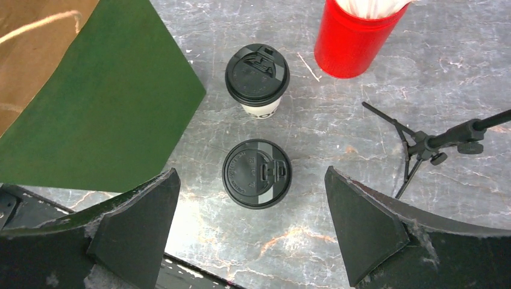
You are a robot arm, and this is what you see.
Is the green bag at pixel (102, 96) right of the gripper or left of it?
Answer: left
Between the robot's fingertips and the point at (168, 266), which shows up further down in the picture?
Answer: The point at (168, 266) is further down in the picture.
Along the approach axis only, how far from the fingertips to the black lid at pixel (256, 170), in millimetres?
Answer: 99 millimetres along the approach axis.
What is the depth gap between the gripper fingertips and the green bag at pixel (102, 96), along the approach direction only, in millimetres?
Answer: Still 121 millimetres.
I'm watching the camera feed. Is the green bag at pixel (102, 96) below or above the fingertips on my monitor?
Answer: In the image, the green bag at pixel (102, 96) is above the fingertips.
